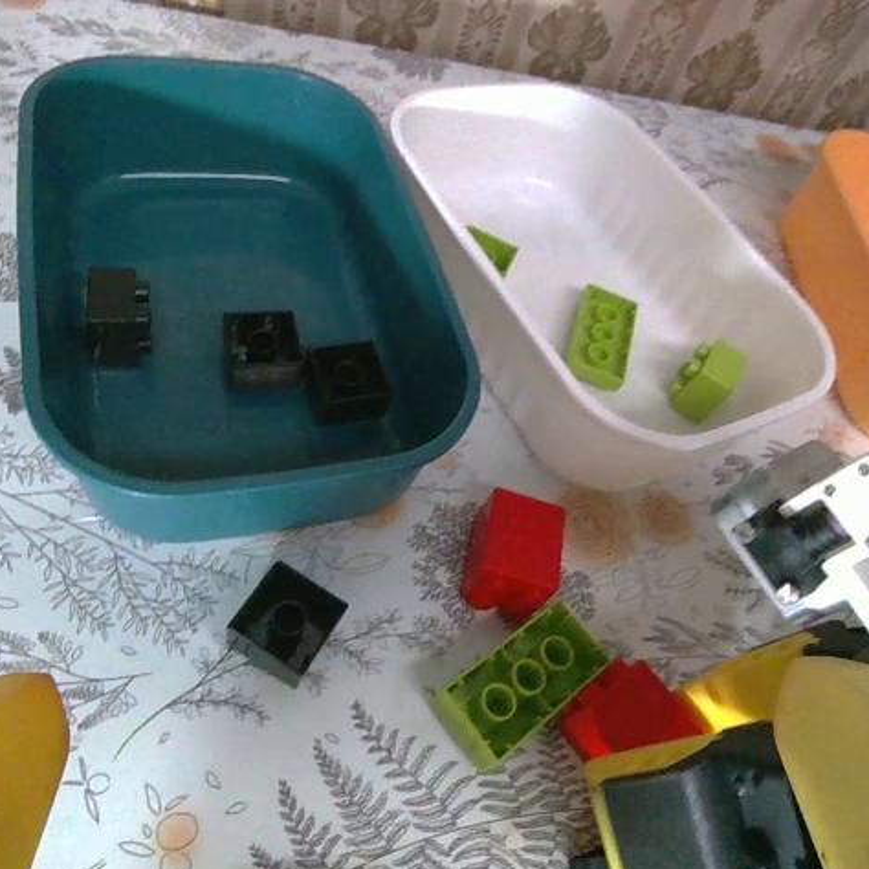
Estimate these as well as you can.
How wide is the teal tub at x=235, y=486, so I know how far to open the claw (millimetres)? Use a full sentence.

The estimated width of the teal tub at x=235, y=486 is 164 millimetres.

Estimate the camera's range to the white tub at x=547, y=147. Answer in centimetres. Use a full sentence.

The distance between the lens and the white tub at x=547, y=147 is 44.8 centimetres.

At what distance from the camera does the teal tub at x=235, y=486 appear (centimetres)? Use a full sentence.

From where the picture was taken, the teal tub at x=235, y=486 is about 22.9 centimetres away.

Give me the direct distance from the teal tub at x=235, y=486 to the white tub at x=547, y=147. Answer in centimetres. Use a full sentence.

A straight line from the teal tub at x=235, y=486 to the white tub at x=547, y=147 would be 33.0 centimetres long.

